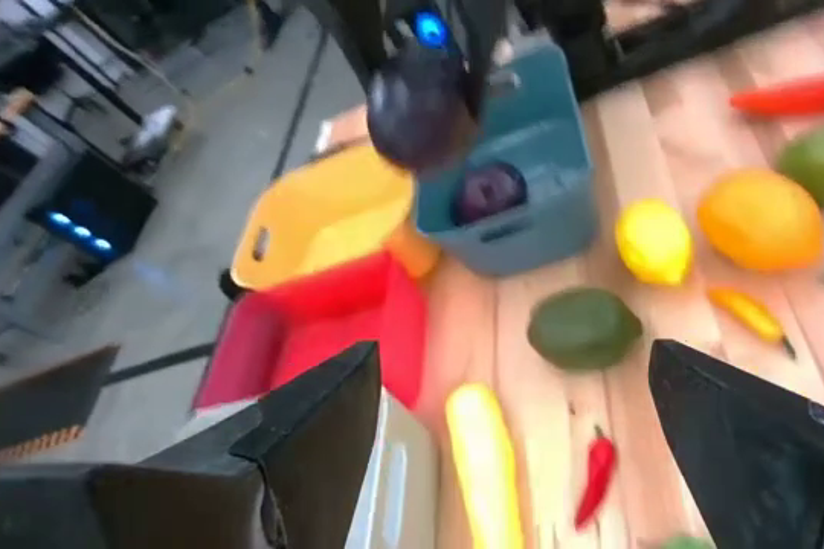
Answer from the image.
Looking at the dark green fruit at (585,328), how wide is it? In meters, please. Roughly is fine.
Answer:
0.06 m
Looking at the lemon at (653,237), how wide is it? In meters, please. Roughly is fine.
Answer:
0.05 m
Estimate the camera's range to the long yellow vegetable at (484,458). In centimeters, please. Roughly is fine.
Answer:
31 cm
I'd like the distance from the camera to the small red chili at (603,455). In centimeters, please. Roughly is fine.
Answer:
30 cm
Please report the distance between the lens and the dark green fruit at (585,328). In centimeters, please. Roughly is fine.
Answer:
32 cm
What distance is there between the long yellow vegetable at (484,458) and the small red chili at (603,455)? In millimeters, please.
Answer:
72 mm
